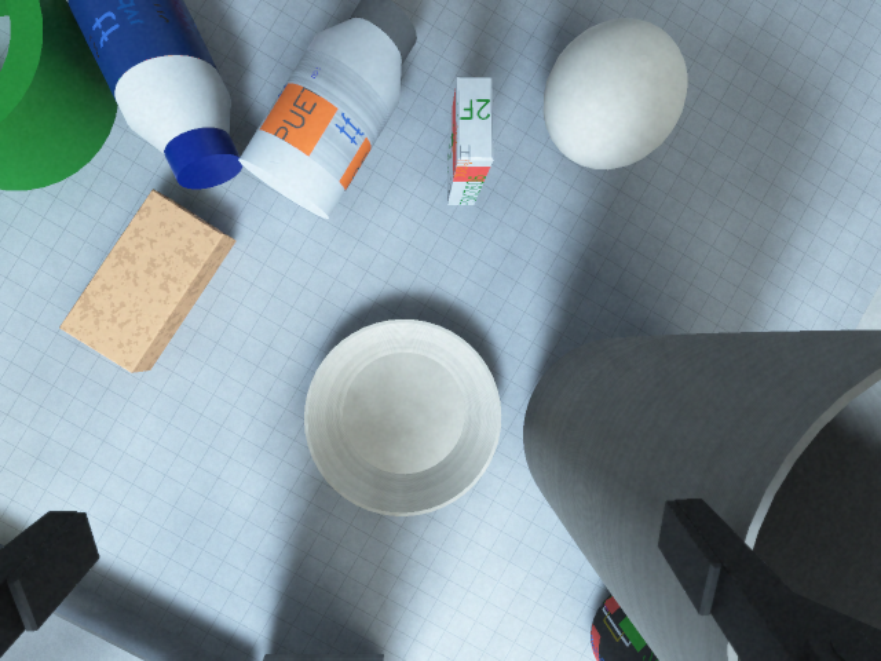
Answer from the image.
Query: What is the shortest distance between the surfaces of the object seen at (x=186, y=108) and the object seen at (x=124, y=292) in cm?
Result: 0.9 cm
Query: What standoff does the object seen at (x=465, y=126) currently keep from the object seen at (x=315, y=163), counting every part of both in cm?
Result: 2.6 cm
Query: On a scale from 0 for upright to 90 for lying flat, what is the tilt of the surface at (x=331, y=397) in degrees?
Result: 50°
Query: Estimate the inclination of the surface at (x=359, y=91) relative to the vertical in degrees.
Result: 57°
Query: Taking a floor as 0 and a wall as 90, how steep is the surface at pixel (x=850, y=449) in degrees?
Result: 89°
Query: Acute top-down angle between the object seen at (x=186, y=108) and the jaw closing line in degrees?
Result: 65°
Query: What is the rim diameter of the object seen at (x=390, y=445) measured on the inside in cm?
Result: 9.2 cm
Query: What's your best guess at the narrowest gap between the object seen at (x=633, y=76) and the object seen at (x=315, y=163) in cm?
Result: 6.5 cm
